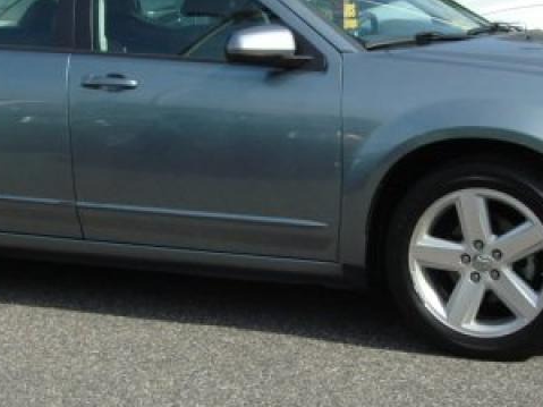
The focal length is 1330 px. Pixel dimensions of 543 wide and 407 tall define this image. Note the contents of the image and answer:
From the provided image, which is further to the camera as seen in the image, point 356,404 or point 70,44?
point 70,44

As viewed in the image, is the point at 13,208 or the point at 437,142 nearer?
the point at 437,142

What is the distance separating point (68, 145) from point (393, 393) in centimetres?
184

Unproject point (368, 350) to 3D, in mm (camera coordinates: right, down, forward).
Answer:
(372, 562, 5083)

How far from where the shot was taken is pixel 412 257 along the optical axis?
4950mm

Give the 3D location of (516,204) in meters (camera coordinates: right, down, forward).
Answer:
(0.87, 0.00, 4.76)

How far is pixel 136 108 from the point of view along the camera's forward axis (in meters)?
5.40

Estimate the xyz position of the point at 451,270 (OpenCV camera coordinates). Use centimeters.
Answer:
(66, 25, 491)

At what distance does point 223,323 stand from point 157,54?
3.77 feet

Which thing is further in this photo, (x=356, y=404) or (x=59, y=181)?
(x=59, y=181)

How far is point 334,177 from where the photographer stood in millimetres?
5009

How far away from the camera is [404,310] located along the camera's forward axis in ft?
16.4

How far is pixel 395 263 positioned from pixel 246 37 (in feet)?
3.33

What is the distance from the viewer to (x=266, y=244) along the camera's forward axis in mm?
5216

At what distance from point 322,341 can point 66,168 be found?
1.32m

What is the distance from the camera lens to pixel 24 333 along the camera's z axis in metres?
5.53

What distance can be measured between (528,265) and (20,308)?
7.70 feet

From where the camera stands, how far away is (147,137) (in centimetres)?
537

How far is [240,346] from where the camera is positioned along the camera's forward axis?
5216 millimetres

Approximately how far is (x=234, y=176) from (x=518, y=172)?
112cm

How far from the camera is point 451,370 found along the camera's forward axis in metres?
4.81
